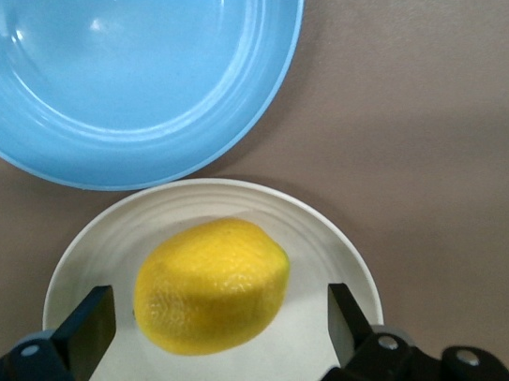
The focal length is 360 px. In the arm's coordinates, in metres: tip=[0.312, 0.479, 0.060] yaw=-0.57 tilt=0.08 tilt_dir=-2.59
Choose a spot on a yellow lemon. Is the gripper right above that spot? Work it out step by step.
Yellow lemon: pixel (210, 286)
Where the gripper would land: (222, 286)
Error right in the image ~ -0.006 m
Error up in the image ~ 0.000 m
Image right, in the arm's axes = (cos(yaw), sin(yaw)) = (cos(-0.57), sin(-0.57)) = (0.842, -0.540)
Image up, in the arm's axes = (-sin(yaw), cos(yaw)) = (0.540, 0.842)
Move = error right * image right + error up * image up = -0.006 * (0.842, -0.540) + 0.000 * (0.540, 0.842) = (-0.005, 0.003) m
Goal = tip + move = (0.312, 0.479) + (-0.005, 0.003) = (0.307, 0.482) m
Distance to move = sqrt((-0.005)**2 + 0.003**2) = 0.006 m
Lined up (within 0.02 m)? 0.006 < 0.02, so yes
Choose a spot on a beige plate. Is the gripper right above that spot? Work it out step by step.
Beige plate: pixel (320, 231)
Where the gripper would land: (222, 286)
Error right in the image ~ 0.052 m
Error up in the image ~ 0.010 m
Image right, in the arm's axes = (cos(yaw), sin(yaw)) = (cos(-0.57), sin(-0.57)) = (0.842, -0.540)
Image up, in the arm's axes = (-sin(yaw), cos(yaw)) = (0.540, 0.842)
Move = error right * image right + error up * image up = 0.052 * (0.842, -0.540) + 0.010 * (0.540, 0.842) = (0.049, -0.020) m
Goal = tip + move = (0.312, 0.479) + (0.049, -0.020) = (0.361, 0.459) m
Distance to move = sqrt(0.049**2 + (-0.020)**2) = 0.053 m
Lined up (within 0.02 m)? 0.053 >= 0.02, so no
